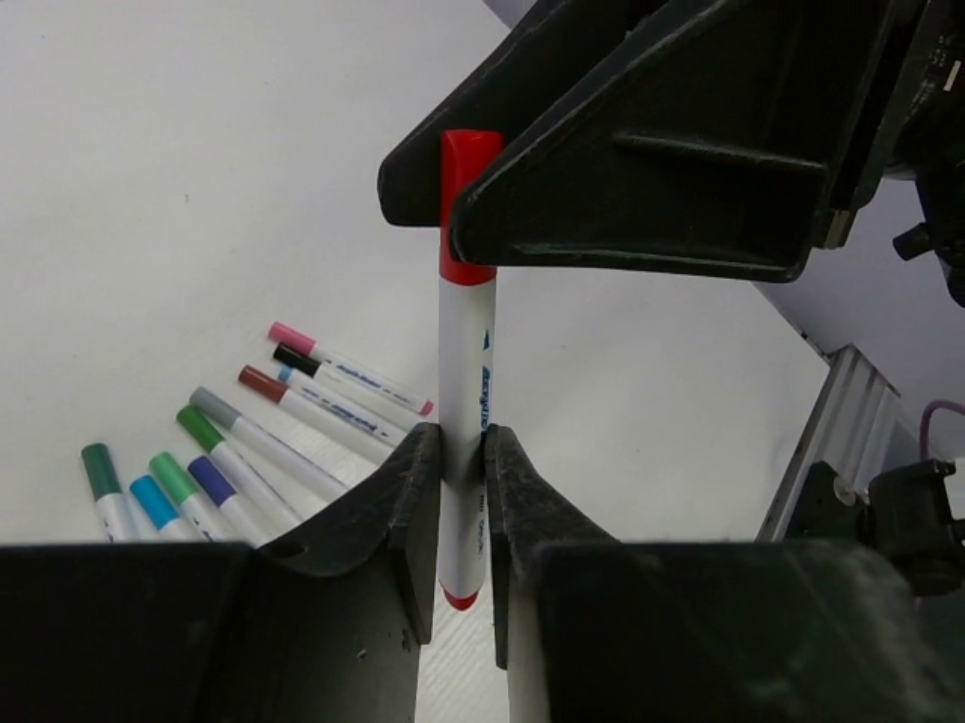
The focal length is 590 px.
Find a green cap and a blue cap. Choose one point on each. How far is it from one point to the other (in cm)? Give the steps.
Green cap: pixel (189, 417), depth ≈ 34.6 cm
Blue cap: pixel (202, 470), depth ≈ 33.8 cm
Gap across the image ≈ 3.2 cm
Depth gap = 34.6 − 33.8 = 0.8 cm
Total distance = √(gap across the image² + depth gap²) = √(3.2² + 0.8²) = 3.3 cm
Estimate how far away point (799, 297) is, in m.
0.70
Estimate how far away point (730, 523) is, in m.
0.51
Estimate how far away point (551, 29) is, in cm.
12.8
